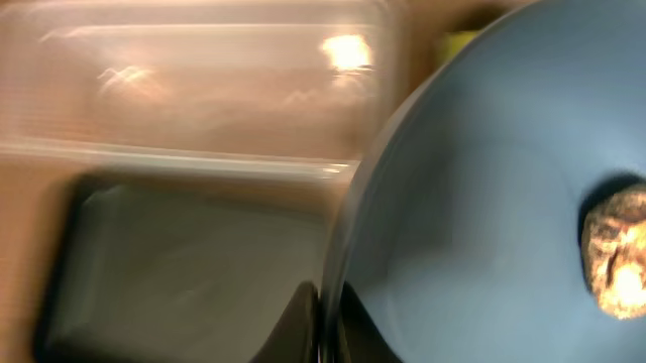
Which has more distance from the camera: the spot at (x=365, y=24) or the spot at (x=29, y=57)?
(A) the spot at (x=29, y=57)
(B) the spot at (x=365, y=24)
=> (A)
Which has more distance from the camera: the spot at (x=174, y=91) or the spot at (x=587, y=91)?
(A) the spot at (x=587, y=91)
(B) the spot at (x=174, y=91)
=> (B)
Need depth of the spot at (x=86, y=71) from the camera.
(A) 82.3 centimetres
(B) 8.3 centimetres
(C) 17.8 centimetres
(D) 38.2 centimetres
=> (D)
I want to know how far the spot at (x=143, y=59) is from the camera.
(A) 75.1 centimetres
(B) 155.4 centimetres
(C) 36.3 centimetres
(D) 17.6 centimetres
=> (C)
Say how far the spot at (x=365, y=24) is from the spot at (x=58, y=69).
(A) 37.1 centimetres
(B) 24.6 centimetres
(C) 16.3 centimetres
=> (A)
please estimate depth for the spot at (x=58, y=69)
(A) 15.1 centimetres
(B) 24.3 centimetres
(C) 39.3 centimetres
=> (C)
Please estimate how far the spot at (x=143, y=59) lies from the spot at (x=587, y=91).
(A) 39.9 centimetres
(B) 26.1 centimetres
=> (A)
